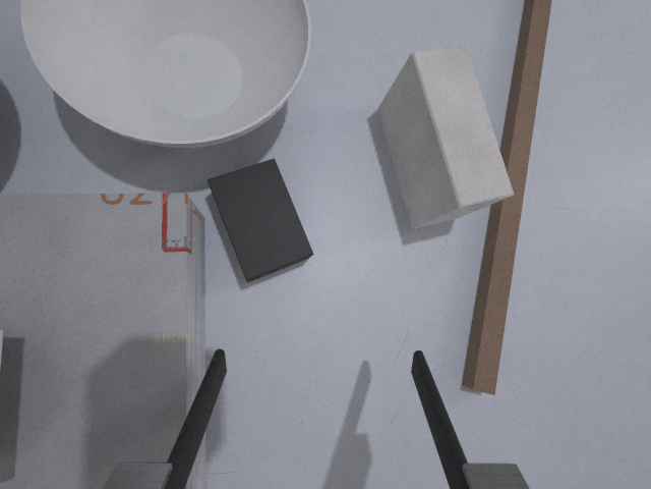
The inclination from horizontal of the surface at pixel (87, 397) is 0 deg.
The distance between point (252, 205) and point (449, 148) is 91 mm.
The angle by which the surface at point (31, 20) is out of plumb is 10 deg.
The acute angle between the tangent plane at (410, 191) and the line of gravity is 0 deg.
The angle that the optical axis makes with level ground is 76 deg.
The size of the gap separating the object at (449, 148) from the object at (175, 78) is 45 mm.
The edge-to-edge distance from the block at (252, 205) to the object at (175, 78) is 14 mm.
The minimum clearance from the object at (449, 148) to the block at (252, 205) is 60 mm.
